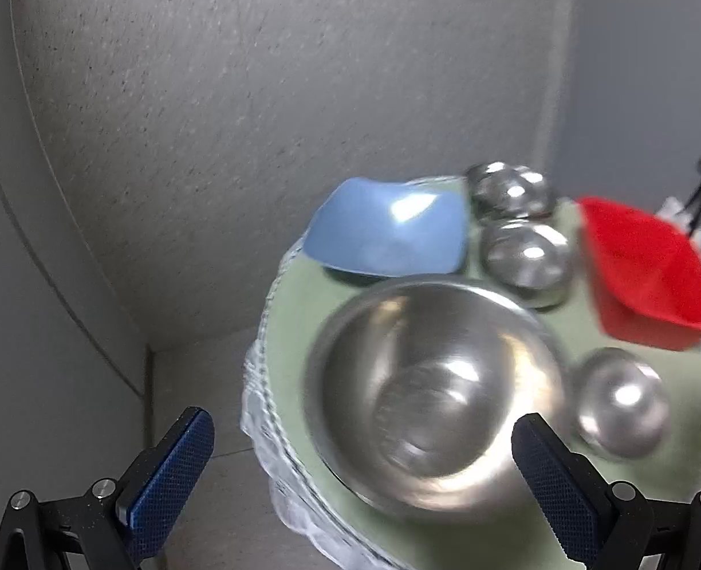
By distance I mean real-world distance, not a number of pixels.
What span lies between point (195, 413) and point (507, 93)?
1.335m

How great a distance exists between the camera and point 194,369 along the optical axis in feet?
4.792

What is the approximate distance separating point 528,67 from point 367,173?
28.56 inches

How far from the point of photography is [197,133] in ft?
2.949

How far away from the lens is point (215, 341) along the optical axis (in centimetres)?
156.8

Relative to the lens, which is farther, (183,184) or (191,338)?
(191,338)

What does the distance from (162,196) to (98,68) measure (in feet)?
1.566

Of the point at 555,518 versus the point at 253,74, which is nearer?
the point at 555,518

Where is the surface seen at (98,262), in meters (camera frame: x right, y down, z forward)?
(-0.919, -0.096, 1.057)

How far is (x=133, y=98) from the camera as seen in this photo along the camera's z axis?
0.757 metres

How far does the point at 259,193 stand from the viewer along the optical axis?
3.597ft

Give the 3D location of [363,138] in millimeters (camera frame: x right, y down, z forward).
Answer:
(38, -462, 1057)

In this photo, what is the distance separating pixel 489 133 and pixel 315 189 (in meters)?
0.662

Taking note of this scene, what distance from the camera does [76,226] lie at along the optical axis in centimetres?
93.6

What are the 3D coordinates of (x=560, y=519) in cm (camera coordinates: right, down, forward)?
(5.6, 6.2, 6.7)

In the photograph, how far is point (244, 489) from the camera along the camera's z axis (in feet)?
3.517

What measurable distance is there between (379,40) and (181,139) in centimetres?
63.5

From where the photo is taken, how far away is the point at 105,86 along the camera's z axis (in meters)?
0.697

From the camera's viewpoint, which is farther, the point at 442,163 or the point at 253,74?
the point at 442,163

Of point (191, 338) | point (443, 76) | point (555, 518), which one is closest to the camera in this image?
point (555, 518)

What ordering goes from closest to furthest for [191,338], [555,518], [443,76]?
[555,518], [443,76], [191,338]

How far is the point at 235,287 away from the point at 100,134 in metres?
0.769

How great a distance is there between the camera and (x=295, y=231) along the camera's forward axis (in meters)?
1.232
